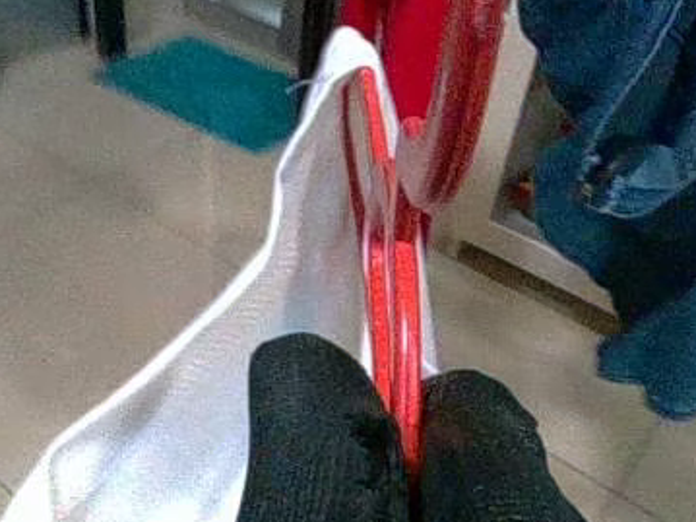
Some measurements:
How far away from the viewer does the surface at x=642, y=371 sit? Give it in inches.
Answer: That's 26.3 inches.
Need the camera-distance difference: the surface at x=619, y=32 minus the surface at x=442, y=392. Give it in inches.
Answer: The surface at x=619, y=32 is 24.2 inches farther back.
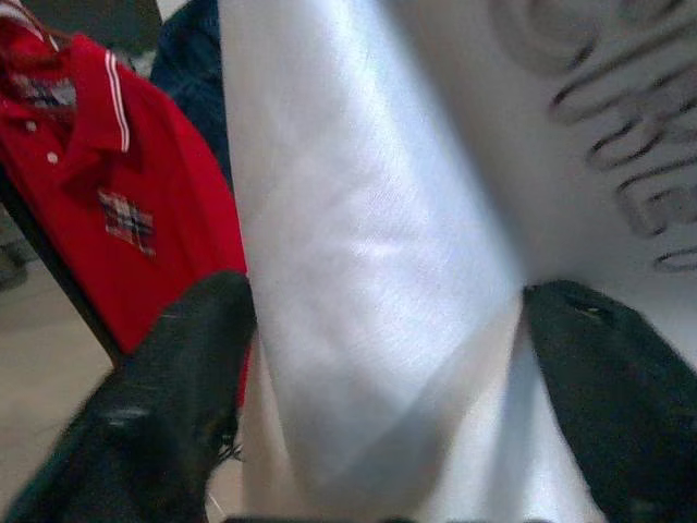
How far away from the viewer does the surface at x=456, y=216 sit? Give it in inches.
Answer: That's 3.4 inches.
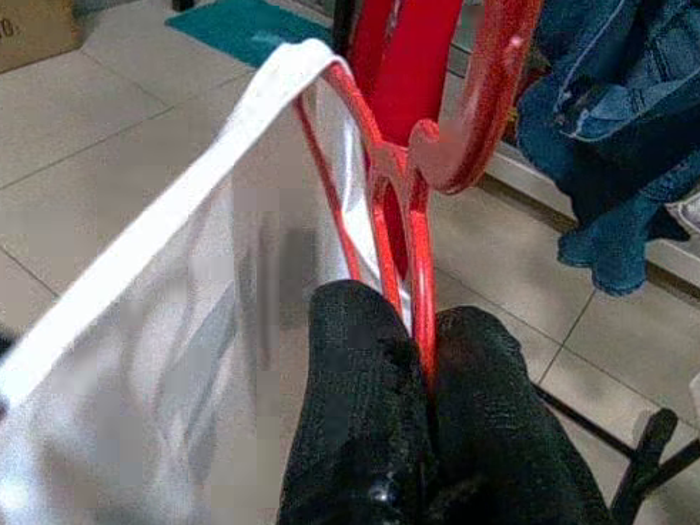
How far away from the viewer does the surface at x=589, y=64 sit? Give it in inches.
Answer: That's 20.4 inches.
